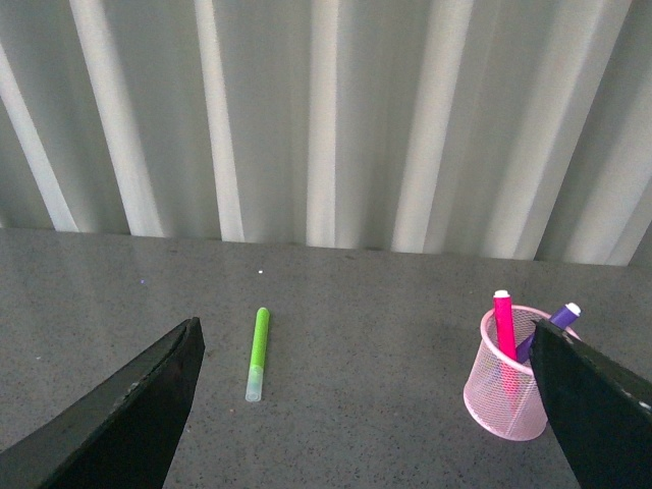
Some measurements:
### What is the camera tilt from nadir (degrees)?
About 61°

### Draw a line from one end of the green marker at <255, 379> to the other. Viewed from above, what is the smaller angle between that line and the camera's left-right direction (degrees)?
About 88°

